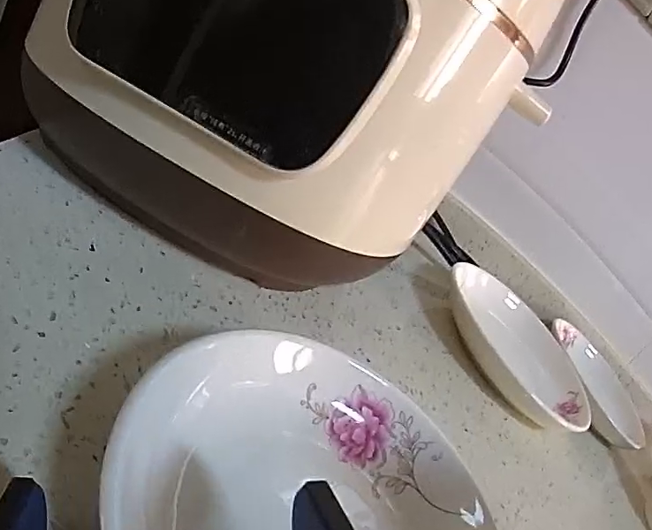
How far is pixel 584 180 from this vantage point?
480 millimetres

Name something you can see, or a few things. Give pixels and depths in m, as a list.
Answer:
- cream rice cooker (291, 32): 0.166 m

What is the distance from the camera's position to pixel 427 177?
22.4 cm

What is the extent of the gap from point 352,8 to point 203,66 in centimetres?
5.4

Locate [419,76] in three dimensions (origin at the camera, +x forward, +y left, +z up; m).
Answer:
(0.184, -0.036, 0.066)

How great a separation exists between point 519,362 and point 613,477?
0.132m

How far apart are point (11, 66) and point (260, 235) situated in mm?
280

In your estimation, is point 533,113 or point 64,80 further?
point 533,113

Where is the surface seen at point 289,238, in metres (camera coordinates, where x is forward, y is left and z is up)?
(0.212, 0.014, 0.010)

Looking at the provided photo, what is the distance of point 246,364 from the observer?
0.540 ft

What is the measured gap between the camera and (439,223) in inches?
19.50

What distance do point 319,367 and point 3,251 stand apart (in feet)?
0.376

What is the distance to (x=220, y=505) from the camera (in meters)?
0.136

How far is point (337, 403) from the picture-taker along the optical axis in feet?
0.593

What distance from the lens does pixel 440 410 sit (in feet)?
0.885

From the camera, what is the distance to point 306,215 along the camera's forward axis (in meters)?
0.203

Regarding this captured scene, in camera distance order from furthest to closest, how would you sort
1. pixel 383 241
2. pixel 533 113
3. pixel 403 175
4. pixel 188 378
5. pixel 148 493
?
pixel 533 113 > pixel 383 241 > pixel 403 175 > pixel 188 378 > pixel 148 493

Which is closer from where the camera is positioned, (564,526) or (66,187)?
(66,187)
